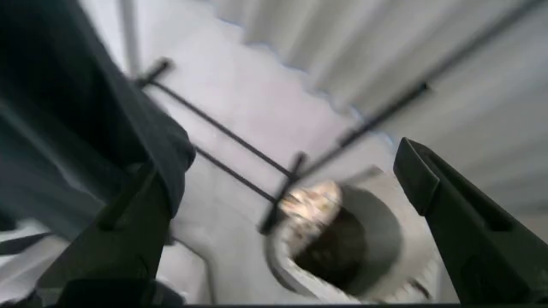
1. Kindly provide the distance between the surface at (362, 107) and the surface at (325, 50).
A) 0.2 metres B) 0.4 metres C) 0.6 metres D) 1.1 metres
B)
2. Which one is closer up, the surface at (325, 50) or the surface at (397, 228)?
A) the surface at (325, 50) B) the surface at (397, 228)
B)
3. Distance of the surface at (208, 69) relative to the surface at (294, 122)?
A) 0.2 metres B) 0.7 metres C) 0.3 metres D) 0.5 metres
D)
4. Guess how far the surface at (208, 69) is from the lens.
A) 1.3 metres B) 0.9 metres
A)
5. depth from camera for the surface at (362, 107)
A) 1.0 metres B) 0.7 metres C) 1.4 metres
C)
6. Quick one: depth of the surface at (294, 122)?
A) 1.3 metres B) 0.6 metres
A)
7. How far from the camera would you say the surface at (398, 83) is?
A) 0.6 metres B) 1.2 metres C) 0.3 metres D) 2.5 metres
B)
